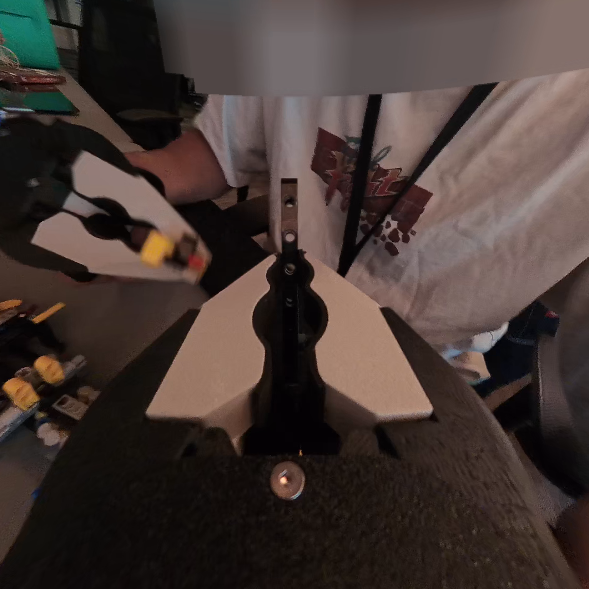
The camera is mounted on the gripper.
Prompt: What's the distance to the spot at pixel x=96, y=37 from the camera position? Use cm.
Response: 104.1 centimetres

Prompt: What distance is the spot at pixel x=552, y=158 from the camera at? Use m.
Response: 0.193 metres

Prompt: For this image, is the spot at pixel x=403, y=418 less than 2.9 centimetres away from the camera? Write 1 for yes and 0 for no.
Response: 0

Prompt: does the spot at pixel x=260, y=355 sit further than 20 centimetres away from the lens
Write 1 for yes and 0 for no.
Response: 0

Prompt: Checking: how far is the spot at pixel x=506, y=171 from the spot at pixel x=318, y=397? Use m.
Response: 0.238 metres

